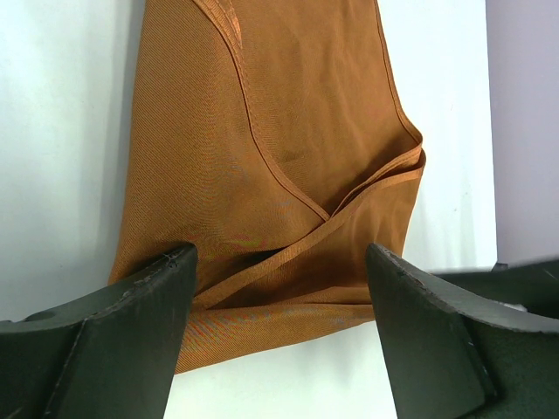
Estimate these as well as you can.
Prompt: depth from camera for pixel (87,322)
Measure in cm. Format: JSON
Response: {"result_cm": 7.1}

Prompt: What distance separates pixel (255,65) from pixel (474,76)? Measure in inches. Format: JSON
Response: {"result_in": 18.5}

